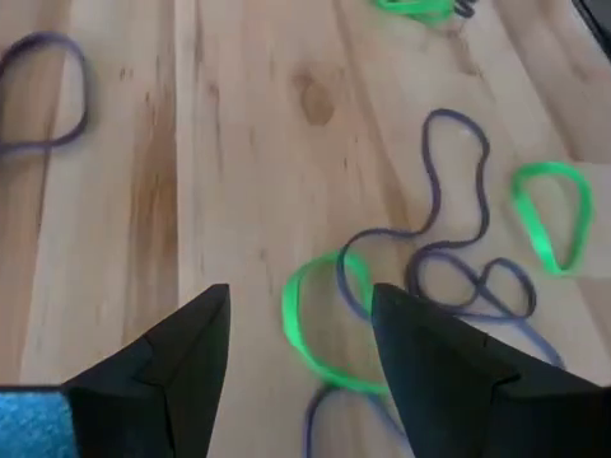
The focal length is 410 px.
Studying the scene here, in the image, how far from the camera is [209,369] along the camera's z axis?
0.261ft

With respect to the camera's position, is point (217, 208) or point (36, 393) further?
point (217, 208)

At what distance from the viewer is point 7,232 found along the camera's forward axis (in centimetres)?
12.0

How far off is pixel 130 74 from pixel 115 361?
0.140 metres

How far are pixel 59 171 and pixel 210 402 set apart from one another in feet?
0.332

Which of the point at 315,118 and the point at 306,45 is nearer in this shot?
the point at 315,118

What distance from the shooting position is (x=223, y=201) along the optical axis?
153 millimetres

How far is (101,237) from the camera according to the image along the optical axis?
13.1cm

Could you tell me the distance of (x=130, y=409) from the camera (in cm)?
4.5

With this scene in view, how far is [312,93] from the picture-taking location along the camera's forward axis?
198 mm

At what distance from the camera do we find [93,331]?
118mm

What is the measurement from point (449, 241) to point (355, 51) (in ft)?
0.371

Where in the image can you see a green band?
(311,333)

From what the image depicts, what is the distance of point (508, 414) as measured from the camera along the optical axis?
59mm

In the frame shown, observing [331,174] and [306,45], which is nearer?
[331,174]

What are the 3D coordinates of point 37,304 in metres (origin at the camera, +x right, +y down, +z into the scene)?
(-0.079, 0.022, 0.115)

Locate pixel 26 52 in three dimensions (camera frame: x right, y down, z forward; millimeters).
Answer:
(-109, -69, 151)

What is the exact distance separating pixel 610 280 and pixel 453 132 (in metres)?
0.103
